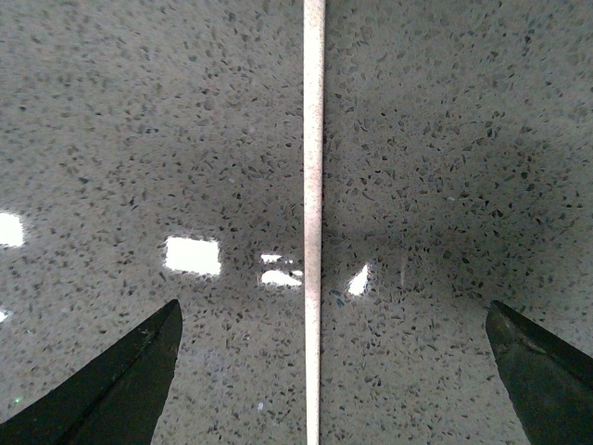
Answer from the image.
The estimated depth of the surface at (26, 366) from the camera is 16.5 cm.
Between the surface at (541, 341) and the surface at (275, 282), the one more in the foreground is the surface at (541, 341).
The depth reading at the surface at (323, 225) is 14.1 cm.
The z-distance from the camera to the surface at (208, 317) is 15.2 cm.
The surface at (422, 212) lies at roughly 13.7 cm from the camera.
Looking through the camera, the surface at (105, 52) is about 13.6 cm away.
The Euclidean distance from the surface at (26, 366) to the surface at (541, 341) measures 19.9 cm.
